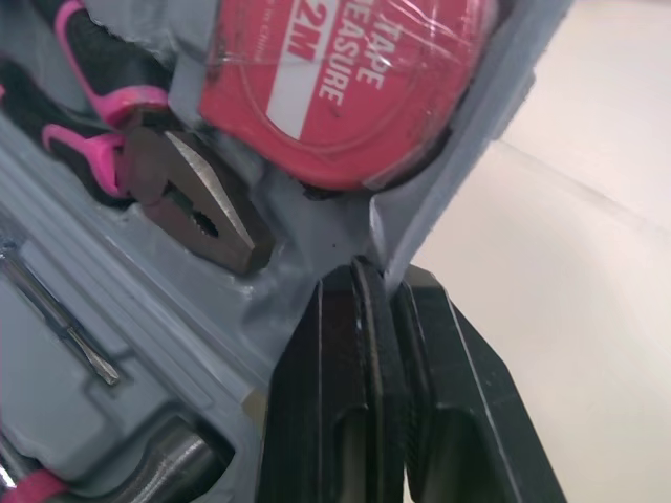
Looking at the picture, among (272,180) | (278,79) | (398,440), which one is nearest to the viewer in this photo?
(398,440)

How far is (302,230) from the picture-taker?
9.9 centimetres

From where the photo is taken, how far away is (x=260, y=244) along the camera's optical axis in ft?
0.32

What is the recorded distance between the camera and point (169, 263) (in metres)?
0.12

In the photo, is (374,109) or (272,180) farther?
(272,180)

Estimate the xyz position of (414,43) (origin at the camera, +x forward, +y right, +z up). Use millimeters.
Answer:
(65, 12, 33)

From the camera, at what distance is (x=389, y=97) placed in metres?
0.07

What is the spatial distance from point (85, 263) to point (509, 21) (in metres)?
0.12

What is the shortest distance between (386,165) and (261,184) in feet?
0.14

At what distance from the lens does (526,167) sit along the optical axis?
8.73 inches

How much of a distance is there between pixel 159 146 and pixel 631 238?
0.21 m

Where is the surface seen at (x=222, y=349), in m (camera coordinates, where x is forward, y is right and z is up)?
(0.108, -0.030, -0.025)

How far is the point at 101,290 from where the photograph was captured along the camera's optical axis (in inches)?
4.65

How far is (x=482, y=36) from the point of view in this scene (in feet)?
0.20

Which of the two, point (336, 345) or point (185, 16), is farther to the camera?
point (185, 16)

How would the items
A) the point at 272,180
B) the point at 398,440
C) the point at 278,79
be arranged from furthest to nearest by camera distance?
1. the point at 272,180
2. the point at 278,79
3. the point at 398,440

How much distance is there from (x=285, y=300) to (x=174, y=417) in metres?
0.04

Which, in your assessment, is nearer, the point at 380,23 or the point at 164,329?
the point at 380,23

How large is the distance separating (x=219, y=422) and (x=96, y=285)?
2.17 inches

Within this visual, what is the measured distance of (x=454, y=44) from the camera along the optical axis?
6.3cm

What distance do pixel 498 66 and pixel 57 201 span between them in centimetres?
13.5

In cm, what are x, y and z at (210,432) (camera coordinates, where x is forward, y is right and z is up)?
(10.1, -3.1, -4.5)

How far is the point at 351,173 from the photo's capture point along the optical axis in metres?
0.07
